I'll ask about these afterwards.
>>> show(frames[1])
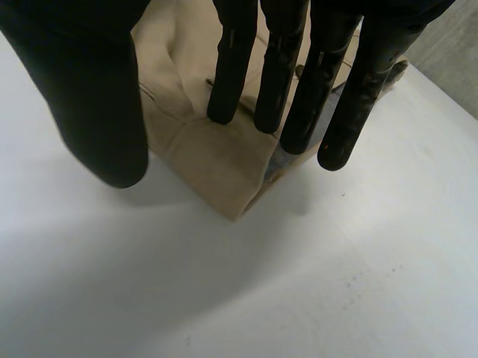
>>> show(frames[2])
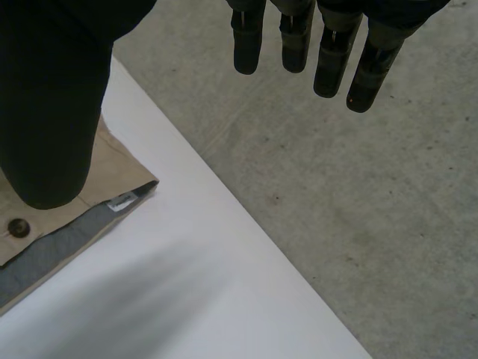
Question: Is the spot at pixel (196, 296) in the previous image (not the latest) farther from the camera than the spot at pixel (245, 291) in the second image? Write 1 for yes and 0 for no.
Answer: 0

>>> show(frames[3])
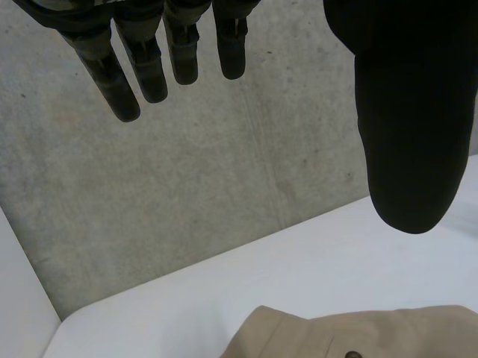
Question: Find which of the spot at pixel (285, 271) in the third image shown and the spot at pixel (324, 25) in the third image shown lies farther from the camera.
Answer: The spot at pixel (324, 25) in the third image shown.

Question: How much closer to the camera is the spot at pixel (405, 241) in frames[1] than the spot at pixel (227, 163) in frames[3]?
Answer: 521 millimeters.

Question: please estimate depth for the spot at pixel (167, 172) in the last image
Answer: 670 millimeters.

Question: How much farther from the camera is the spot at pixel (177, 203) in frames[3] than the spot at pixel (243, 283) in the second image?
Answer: 204 millimeters.

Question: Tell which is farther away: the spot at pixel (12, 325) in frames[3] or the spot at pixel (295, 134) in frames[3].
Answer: The spot at pixel (295, 134) in frames[3].

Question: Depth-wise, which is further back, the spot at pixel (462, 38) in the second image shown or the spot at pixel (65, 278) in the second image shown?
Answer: The spot at pixel (462, 38) in the second image shown.

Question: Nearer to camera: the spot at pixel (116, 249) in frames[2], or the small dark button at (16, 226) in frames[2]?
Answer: The small dark button at (16, 226) in frames[2].

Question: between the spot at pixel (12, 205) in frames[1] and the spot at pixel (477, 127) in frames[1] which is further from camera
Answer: The spot at pixel (477, 127) in frames[1].

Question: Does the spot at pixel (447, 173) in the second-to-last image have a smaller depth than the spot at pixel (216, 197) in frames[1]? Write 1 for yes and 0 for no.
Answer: 0

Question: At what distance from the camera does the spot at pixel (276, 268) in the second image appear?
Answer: 604 millimeters.

